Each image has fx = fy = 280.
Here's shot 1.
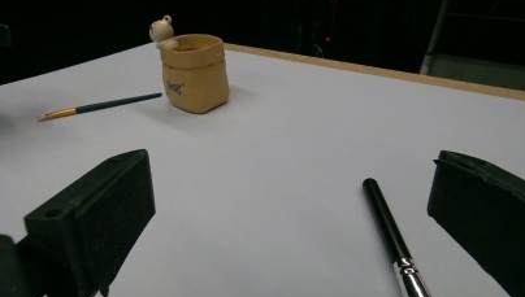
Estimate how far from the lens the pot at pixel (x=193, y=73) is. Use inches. about 12.5in
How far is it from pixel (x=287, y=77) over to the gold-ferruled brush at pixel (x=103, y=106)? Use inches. about 10.4in
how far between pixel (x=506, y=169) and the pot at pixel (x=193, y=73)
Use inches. about 12.2in
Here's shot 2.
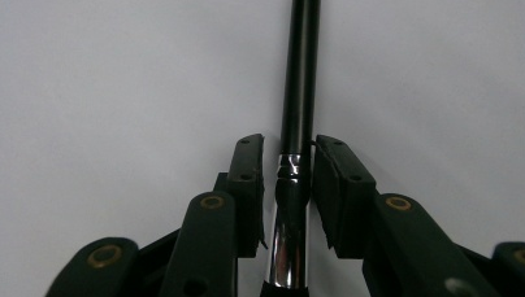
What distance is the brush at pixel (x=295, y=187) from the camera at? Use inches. about 3.4in
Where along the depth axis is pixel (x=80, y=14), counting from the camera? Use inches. about 5.0in
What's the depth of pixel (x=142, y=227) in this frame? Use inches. about 4.5in
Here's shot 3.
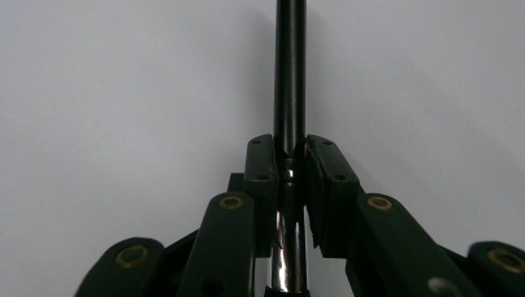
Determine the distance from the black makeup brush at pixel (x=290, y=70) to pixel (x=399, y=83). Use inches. about 2.8in
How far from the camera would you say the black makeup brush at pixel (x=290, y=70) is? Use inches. about 3.6in
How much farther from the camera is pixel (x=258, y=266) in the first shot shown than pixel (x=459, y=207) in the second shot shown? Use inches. 2.6in
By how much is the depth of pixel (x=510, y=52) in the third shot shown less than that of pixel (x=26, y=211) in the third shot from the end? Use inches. 3.3in
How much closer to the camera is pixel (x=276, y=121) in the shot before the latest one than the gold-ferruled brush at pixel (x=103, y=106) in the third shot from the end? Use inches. 10.1in
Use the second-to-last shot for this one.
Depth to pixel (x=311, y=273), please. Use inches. about 4.3in
